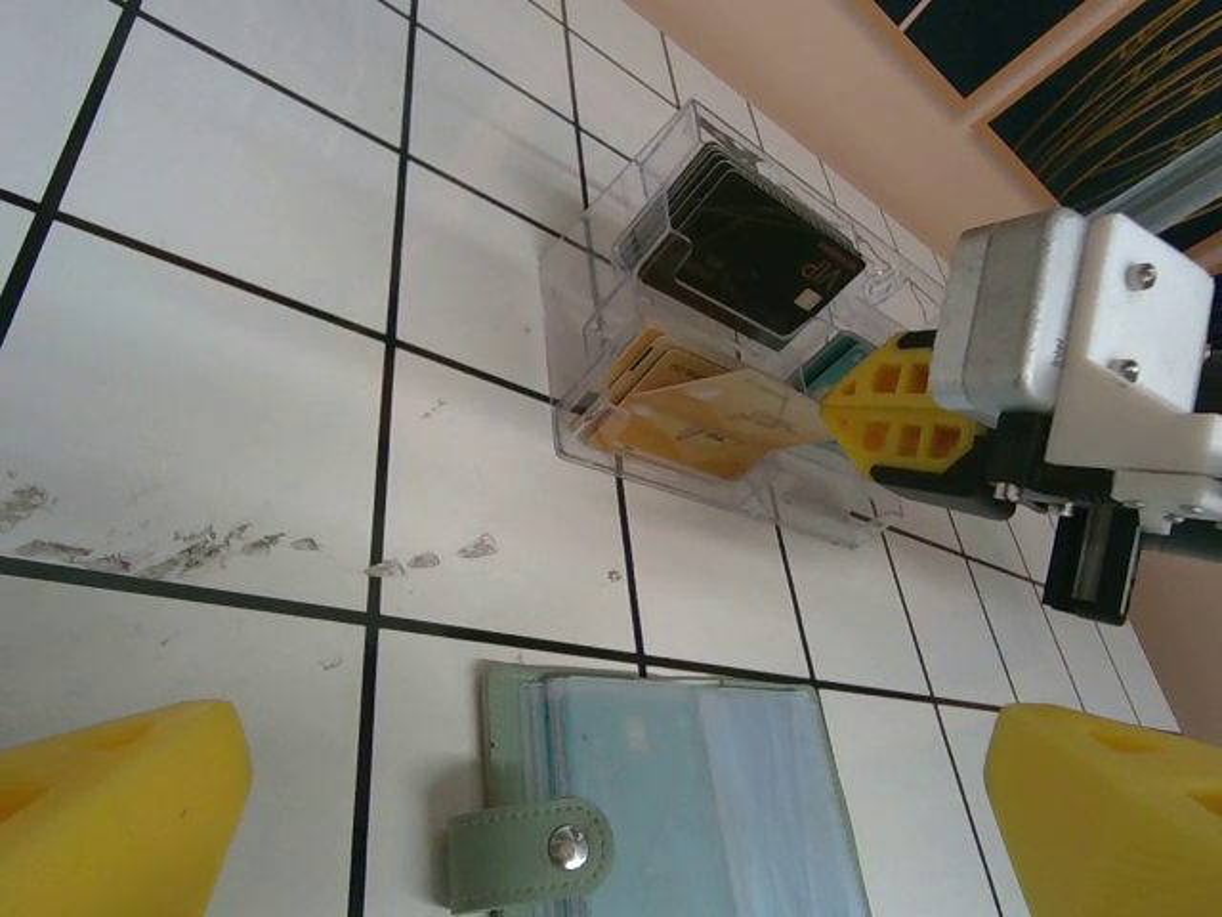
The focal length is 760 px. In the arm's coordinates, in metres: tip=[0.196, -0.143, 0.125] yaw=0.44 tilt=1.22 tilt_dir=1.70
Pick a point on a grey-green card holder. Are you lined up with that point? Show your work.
Grey-green card holder: pixel (650, 793)
Spot straight below the gripper: (271, 861)
Offset right in the picture ≈ 0.104 m
Offset up in the picture ≈ 0.029 m
Picture right, in the arm's axes = (cos(yaw), sin(yaw)) = (cos(0.44), sin(0.44)) = (0.905, 0.426)
Picture up, in the arm's axes = (-sin(yaw), cos(yaw)) = (-0.426, 0.905)
Move = offset right × picture right + offset up × picture up = 0.104 × (0.905, 0.426) + 0.029 × (-0.426, 0.905) = (0.082, 0.071) m
Goal = tip + move = (0.196, -0.143) + (0.082, 0.071) = (0.278, -0.072) m
Length of the move = √(0.082² + 0.071²) = 0.108 m
Lined up (within 0.02 m)? 0.108 ≥ 0.02, so no
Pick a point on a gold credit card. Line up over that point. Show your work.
Gold credit card: pixel (716, 417)
Spot straight below the gripper: (271, 861)
Offset right in the picture ≈ 0.120 m
Offset up in the picture ≈ 0.170 m
Picture right, in the arm's axes = (cos(yaw), sin(yaw)) = (cos(0.44), sin(0.44)) = (0.905, 0.426)
Picture up, in the arm's axes = (-sin(yaw), cos(yaw)) = (-0.426, 0.905)
Move = offset right × picture right + offset up × picture up = 0.120 × (0.905, 0.426) + 0.170 × (-0.426, 0.905) = (0.036, 0.205) m
Goal = tip + move = (0.196, -0.143) + (0.036, 0.205) = (0.232, 0.062) m
Length of the move = √(0.036² + 0.205²) = 0.208 m
Lined up before moving (within 0.02 m)? 0.208 ≥ 0.02, so no
